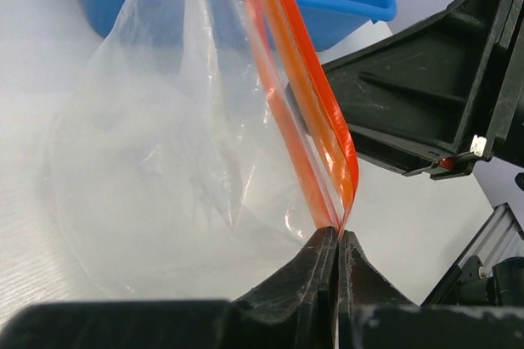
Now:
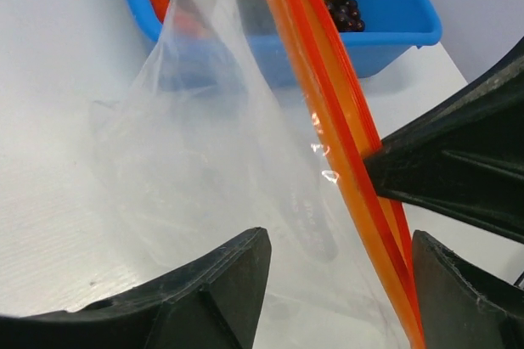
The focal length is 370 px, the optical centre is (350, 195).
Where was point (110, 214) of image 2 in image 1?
[22, 158]
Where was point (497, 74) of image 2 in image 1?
moved
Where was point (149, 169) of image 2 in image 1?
[75, 113]
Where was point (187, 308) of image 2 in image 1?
on the gripper
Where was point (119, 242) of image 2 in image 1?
[33, 191]
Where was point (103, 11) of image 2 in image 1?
out of view
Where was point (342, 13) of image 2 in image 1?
out of view
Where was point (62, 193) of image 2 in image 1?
out of view
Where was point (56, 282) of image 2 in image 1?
out of view
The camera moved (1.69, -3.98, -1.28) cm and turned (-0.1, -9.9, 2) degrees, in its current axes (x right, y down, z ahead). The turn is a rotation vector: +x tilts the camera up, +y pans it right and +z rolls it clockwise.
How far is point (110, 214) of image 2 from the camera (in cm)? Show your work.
Match in image 1: (22, 158)
Lens distortion: small
Corrected for the turn = (22, 158) rotated by (0.1, 9.9, -2) degrees = (121, 171)
Shift in y = 171 - 214 = -43 px
Pixels from centre = 171 - 195 = -24 px
Depth = (focal length * move down - pixels from centre * move ahead) / shift = (370 * (-3.98) - (-24) * (-1.28)) / (-43) = (-1472.6 - 30.72) / (-43) = -1503.32 / (-43) = 35.0 cm
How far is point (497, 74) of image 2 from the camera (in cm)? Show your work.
Match in image 1: it moved, so can't triangulate
Estimated depth: about 13.5 cm
